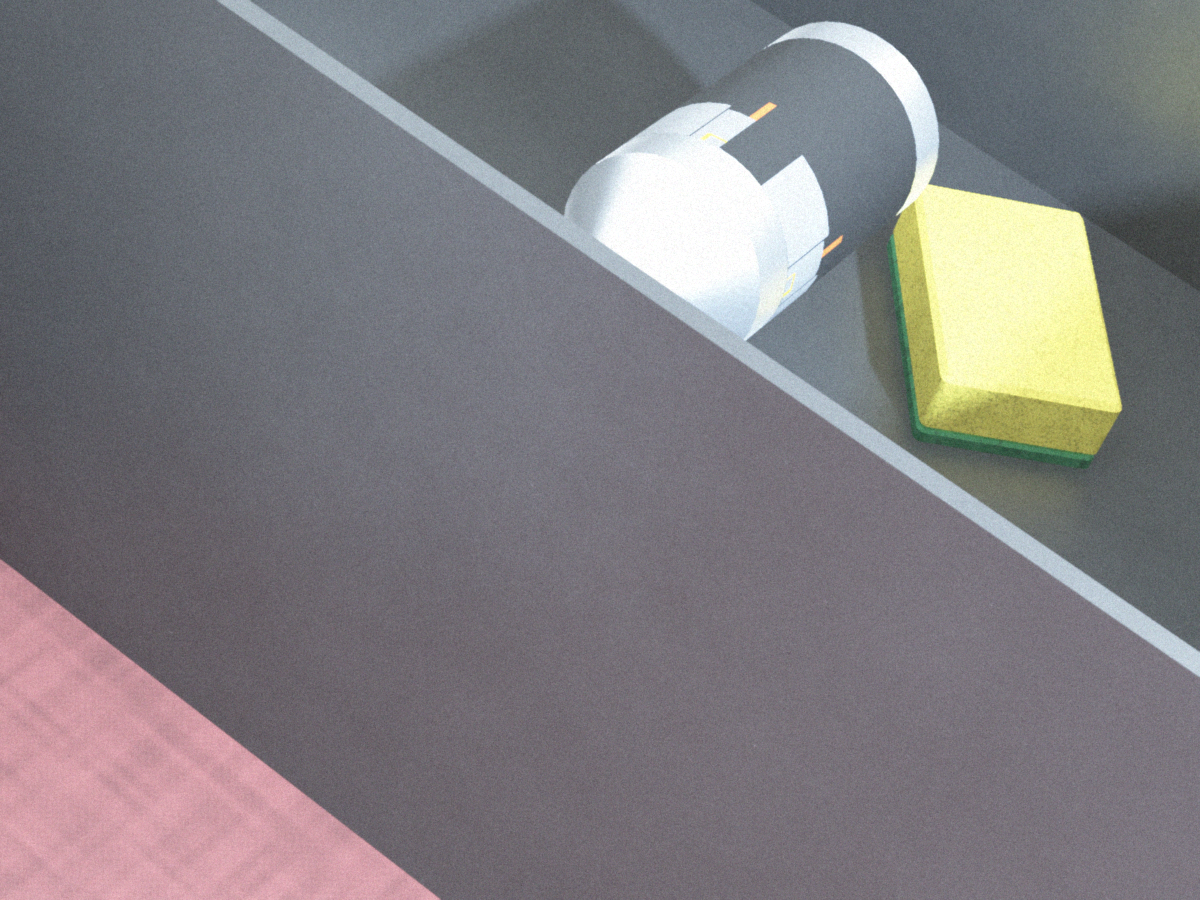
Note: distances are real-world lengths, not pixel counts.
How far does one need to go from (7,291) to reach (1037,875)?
0.970ft

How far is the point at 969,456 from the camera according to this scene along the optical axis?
0.889 metres

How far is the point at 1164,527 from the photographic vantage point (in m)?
0.891

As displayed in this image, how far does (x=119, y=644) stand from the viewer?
753 mm

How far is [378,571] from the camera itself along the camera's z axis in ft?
2.202

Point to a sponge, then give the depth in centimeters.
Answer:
(1001, 328), 88.9 centimeters

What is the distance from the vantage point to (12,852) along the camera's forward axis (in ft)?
2.306

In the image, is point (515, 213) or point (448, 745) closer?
point (515, 213)

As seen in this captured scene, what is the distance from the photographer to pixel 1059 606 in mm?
552

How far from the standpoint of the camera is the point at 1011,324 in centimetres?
89.2

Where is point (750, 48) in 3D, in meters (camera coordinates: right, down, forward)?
(0.055, -0.146, 1.006)

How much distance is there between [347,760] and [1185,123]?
0.398 metres

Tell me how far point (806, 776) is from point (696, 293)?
0.187 metres

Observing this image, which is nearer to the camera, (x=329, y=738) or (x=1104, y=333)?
(x=329, y=738)

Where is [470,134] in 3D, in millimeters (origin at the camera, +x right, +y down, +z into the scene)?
(-44, -106, 934)

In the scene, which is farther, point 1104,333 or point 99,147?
point 1104,333

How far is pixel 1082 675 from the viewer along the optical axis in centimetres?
55.7

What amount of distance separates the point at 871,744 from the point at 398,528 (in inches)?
5.06
